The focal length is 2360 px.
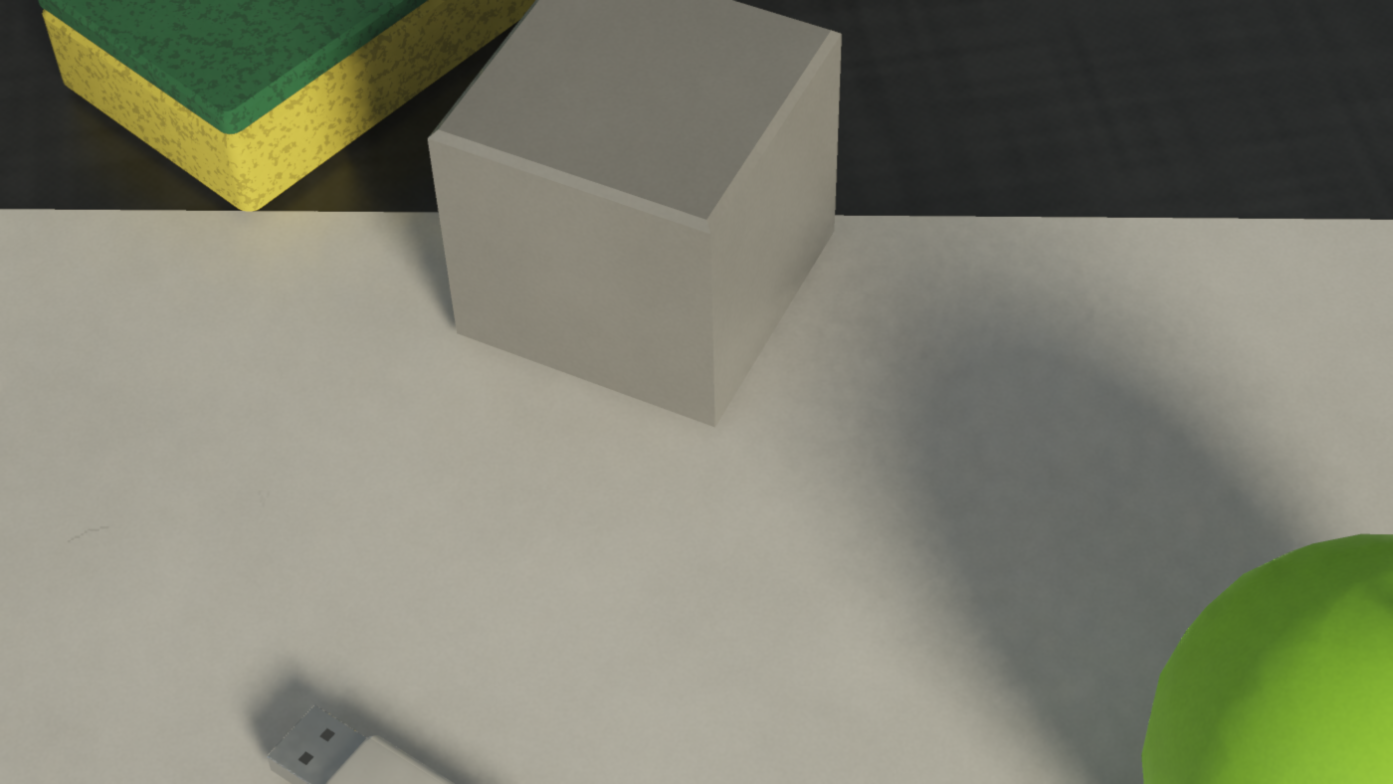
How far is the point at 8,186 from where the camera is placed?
47.3cm

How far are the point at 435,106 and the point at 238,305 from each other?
0.064 metres

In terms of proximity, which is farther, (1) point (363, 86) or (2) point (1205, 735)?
(1) point (363, 86)

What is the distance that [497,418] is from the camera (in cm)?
43.2

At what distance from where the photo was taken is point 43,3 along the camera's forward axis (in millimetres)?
470

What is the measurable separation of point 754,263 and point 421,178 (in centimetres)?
8.8

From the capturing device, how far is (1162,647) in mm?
398

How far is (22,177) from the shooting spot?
0.475m

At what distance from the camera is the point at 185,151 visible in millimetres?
466

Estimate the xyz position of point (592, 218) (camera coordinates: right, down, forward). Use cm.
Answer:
(-1.8, -2.9, 40.0)

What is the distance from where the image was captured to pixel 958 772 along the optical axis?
383 millimetres

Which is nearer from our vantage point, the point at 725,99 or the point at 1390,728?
the point at 1390,728

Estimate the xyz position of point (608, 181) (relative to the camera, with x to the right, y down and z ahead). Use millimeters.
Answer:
(-15, -35, 395)

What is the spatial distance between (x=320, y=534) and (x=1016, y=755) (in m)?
0.127

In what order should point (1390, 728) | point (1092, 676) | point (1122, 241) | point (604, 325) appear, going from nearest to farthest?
point (1390, 728) < point (1092, 676) < point (604, 325) < point (1122, 241)

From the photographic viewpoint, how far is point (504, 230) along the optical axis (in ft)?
1.356

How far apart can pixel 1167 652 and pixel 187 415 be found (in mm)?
181

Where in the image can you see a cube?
[641,191]
